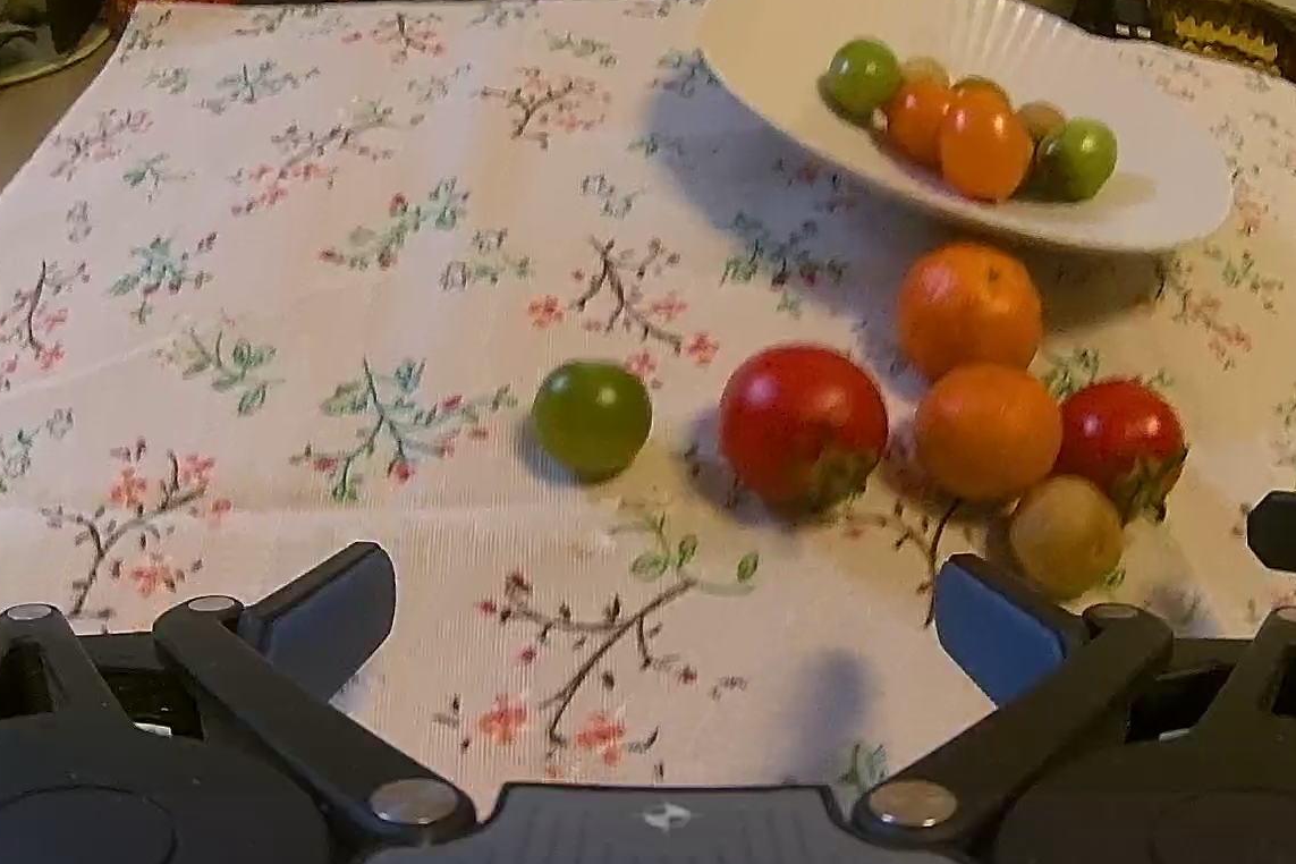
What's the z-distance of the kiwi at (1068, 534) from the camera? ~179 millimeters.
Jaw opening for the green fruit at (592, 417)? ~28 millimeters.
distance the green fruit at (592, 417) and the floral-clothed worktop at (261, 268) ~129 millimeters.
